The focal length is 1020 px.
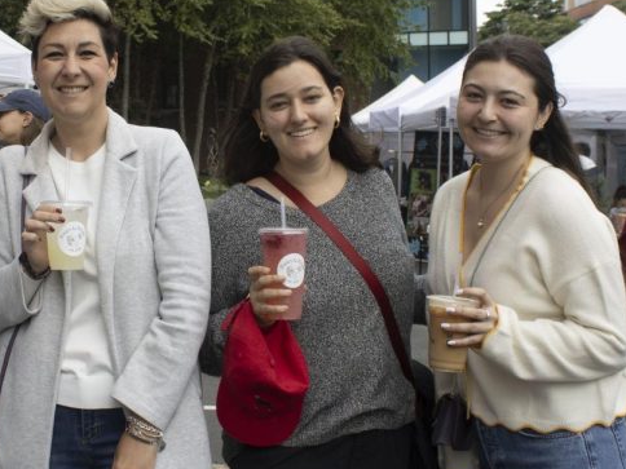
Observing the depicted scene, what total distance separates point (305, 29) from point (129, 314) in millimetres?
24722

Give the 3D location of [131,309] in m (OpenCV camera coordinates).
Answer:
(-0.42, 0.17, 2.35)

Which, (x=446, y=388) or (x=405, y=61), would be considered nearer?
(x=446, y=388)

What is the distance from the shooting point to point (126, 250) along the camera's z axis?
2.36 metres

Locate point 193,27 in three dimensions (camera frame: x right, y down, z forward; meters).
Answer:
(-2.90, -5.07, 24.67)

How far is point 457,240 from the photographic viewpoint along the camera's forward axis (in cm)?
273

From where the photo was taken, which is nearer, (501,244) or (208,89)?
(501,244)

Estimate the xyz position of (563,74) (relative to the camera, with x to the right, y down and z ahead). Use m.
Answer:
(3.11, -2.05, 13.44)

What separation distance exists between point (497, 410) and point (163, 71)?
107ft

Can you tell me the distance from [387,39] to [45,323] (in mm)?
30060

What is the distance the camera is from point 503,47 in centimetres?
264

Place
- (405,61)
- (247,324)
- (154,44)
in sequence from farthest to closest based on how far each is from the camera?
(405,61)
(154,44)
(247,324)

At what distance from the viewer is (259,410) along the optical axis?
2423mm

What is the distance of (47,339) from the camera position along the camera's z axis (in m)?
2.33

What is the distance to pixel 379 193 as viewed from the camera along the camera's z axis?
2.72 m

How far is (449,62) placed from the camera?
4701 cm

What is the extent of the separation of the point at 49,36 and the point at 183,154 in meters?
0.43

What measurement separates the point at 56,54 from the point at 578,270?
130 cm

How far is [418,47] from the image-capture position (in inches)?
1860

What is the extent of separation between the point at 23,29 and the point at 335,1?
26808 mm

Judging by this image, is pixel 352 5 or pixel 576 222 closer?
pixel 576 222

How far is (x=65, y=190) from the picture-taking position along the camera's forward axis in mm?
2443

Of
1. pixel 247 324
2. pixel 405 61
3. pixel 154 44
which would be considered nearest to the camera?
pixel 247 324
